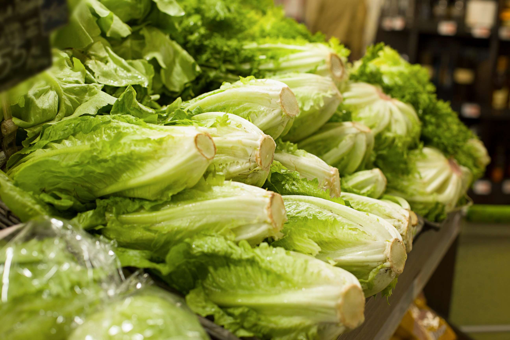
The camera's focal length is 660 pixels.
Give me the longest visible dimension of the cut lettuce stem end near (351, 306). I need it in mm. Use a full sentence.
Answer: The length of the cut lettuce stem end near (351, 306) is about 47 millimetres.
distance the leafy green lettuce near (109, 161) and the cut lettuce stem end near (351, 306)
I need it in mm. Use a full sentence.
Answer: From the leafy green lettuce near (109, 161) to the cut lettuce stem end near (351, 306) it is 300 millimetres.
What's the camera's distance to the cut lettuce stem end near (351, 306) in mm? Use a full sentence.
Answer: The cut lettuce stem end near (351, 306) appears at a camera distance of 697 millimetres.
